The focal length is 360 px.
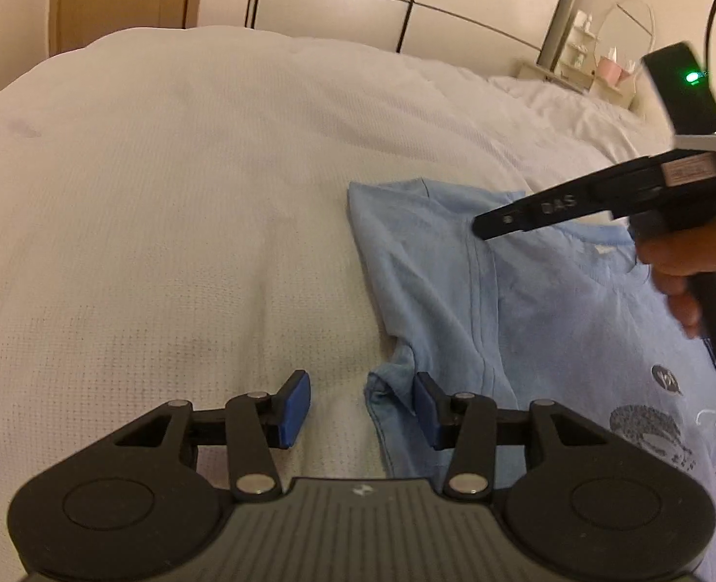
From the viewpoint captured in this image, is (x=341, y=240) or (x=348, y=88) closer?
(x=341, y=240)

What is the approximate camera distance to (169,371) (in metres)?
0.129

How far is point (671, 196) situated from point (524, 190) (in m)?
0.194

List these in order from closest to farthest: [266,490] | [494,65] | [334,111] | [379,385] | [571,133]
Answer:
[266,490], [379,385], [334,111], [571,133], [494,65]

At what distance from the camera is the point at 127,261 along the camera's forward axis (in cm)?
16.0

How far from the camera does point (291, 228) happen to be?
0.203 m

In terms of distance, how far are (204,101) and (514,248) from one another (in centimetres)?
31.5

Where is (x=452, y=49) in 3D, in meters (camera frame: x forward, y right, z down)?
(1.876, 0.577, -1.519)

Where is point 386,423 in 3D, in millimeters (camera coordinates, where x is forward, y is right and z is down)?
(141, 11, 54)

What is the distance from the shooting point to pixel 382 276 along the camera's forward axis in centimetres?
18.8

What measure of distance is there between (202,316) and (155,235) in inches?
2.55

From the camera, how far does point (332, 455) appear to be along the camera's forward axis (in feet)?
0.422

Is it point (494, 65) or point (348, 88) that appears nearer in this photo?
point (348, 88)

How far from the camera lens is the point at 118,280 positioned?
151 mm

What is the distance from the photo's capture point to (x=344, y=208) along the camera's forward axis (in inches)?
8.99

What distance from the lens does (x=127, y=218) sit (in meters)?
0.180

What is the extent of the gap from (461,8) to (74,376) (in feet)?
8.063

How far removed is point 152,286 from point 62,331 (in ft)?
0.165

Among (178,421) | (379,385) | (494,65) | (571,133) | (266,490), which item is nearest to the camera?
(266,490)

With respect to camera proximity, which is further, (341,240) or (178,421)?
(341,240)

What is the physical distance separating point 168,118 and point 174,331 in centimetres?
23.7

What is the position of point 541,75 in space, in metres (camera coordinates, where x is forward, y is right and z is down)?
(1.725, 1.087, -1.315)

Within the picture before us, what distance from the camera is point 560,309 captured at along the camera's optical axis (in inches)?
8.25
